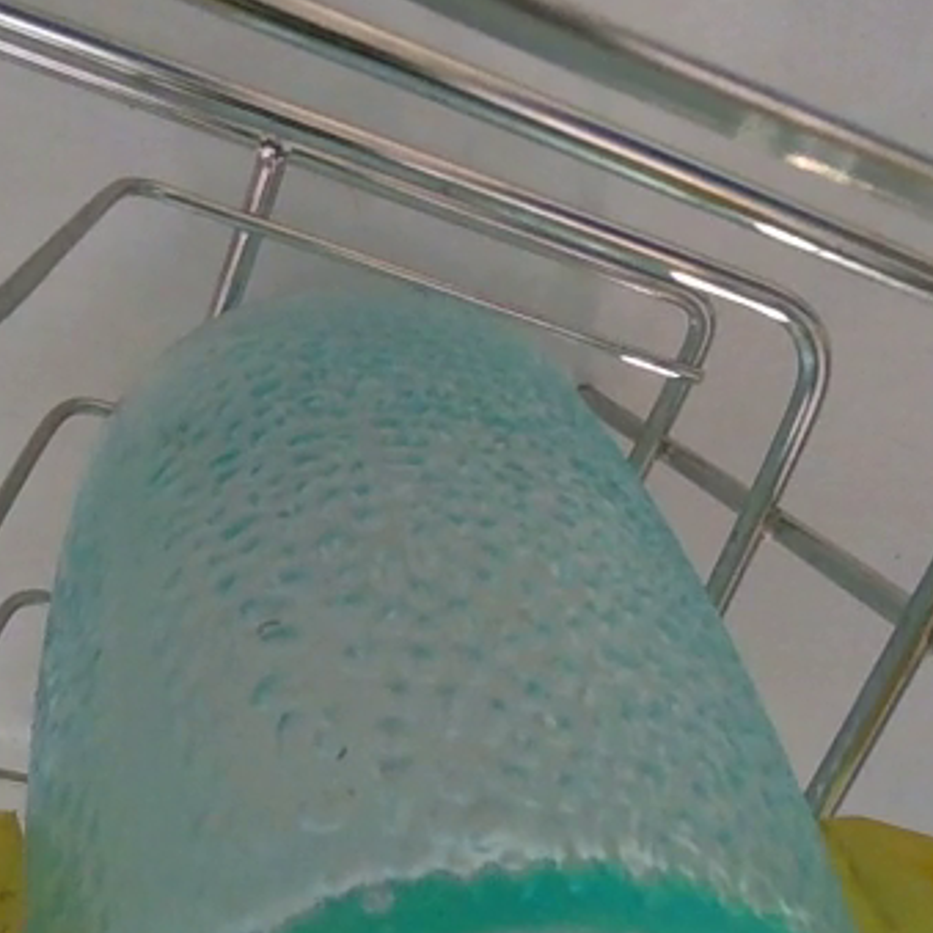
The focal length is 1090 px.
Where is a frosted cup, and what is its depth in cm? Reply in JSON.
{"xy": [422, 835], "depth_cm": 6.2}
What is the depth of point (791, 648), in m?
0.20
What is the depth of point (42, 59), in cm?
15.2
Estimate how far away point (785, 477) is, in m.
0.18
